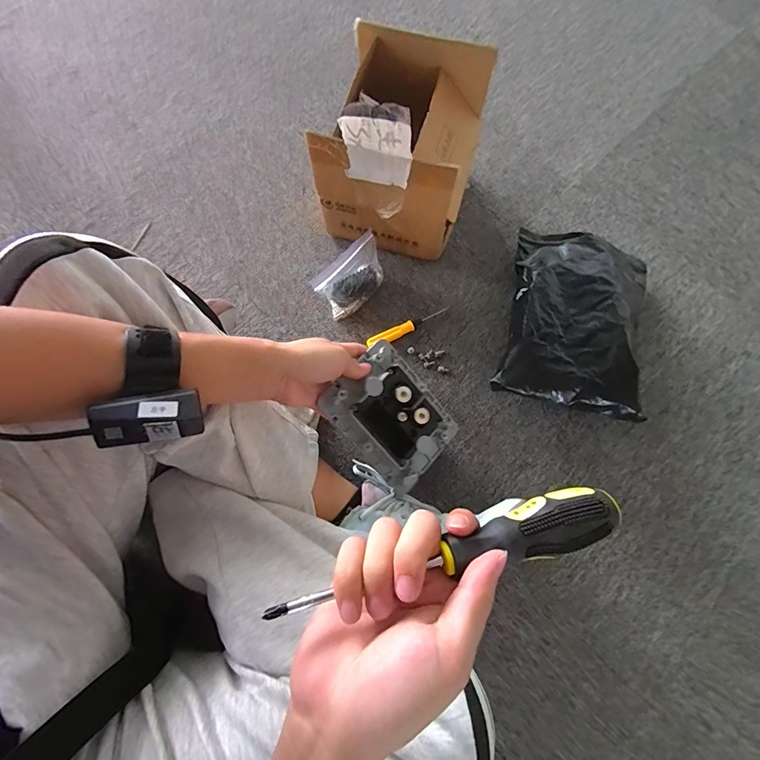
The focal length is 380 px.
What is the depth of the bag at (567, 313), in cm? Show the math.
Edge pixels: (570, 232), (570, 408)
Real size across the line of sight ≈ 23.6 cm
Size in the image = 408 - 232 = 176 px
Depth = focal length × real size / size in the image = 380 × 23.6 / 176 = 51.0 cm
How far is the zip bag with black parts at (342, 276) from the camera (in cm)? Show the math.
Edge pixels: (313, 290), (373, 235)
Real size across the line of sight ≈ 11.2 cm
Size in the image = √((373 - 313)² + (290 - 235)²) = 81 px
Depth = focal length × real size / size in the image = 380 × 11.2 / 81 = 52.5 cm
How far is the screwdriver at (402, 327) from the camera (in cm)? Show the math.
Edge pixels: (366, 345), (448, 310)
Real size across the line of sight ≈ 12.7 cm
Size in the image = √((448 - 366)² + (345 - 310)²) = 89 px
Depth = focal length × real size / size in the image = 380 × 12.7 / 89 = 54.2 cm
